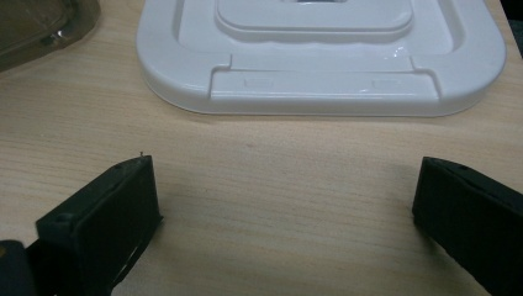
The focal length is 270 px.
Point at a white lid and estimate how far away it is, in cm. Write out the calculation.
Pixel: (392, 58)
Endpoints: (140, 57), (505, 57)
Apparent span = 505 - 140 = 365 px
Physical span: about 15.5 cm
Distance from the camera = focal length * physical span / apparent span = 270 * 15.5 / 365 = 11.5 cm
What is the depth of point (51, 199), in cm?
9.8
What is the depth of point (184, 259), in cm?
8.9
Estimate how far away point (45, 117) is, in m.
0.115
